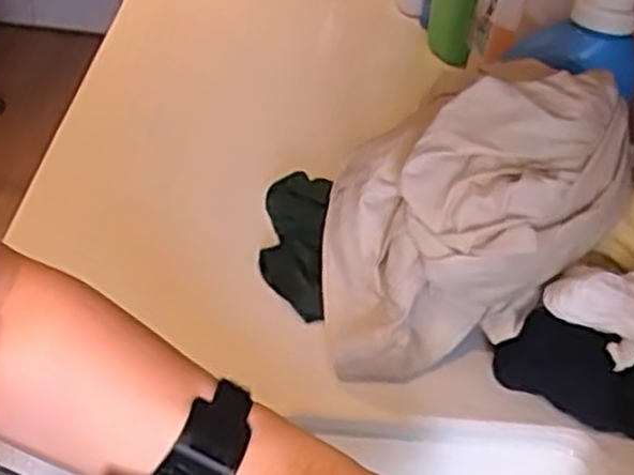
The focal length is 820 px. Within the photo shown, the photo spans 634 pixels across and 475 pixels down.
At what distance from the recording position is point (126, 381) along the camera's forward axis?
0.417 meters

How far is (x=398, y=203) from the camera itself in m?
0.575

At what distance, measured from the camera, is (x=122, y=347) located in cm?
42.2

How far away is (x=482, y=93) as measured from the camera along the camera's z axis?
0.560 metres

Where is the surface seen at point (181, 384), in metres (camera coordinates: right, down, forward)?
(-0.070, 0.076, 0.425)

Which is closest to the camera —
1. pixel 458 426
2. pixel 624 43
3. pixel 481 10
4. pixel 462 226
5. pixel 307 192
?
pixel 462 226

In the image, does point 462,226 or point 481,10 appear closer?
point 462,226

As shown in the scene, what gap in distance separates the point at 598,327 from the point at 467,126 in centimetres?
17.1

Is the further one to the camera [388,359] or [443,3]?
[443,3]

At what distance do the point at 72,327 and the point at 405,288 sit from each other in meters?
0.239

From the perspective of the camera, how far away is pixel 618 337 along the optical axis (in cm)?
57.9

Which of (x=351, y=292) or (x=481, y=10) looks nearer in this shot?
(x=351, y=292)

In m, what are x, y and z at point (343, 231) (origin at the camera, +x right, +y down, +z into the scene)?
(0.020, -0.004, 0.612)

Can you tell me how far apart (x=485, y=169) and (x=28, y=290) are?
0.293 m

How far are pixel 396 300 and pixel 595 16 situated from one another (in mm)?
359

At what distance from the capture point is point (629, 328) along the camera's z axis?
0.574 m

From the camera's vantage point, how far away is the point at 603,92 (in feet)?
1.911

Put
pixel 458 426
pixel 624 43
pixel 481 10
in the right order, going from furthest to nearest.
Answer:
pixel 481 10
pixel 624 43
pixel 458 426

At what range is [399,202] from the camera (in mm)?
574

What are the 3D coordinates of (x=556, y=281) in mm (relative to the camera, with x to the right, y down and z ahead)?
(173, 32, 594)

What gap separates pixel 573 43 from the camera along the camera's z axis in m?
0.760

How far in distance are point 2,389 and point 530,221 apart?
0.331 m

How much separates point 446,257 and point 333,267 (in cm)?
11.4
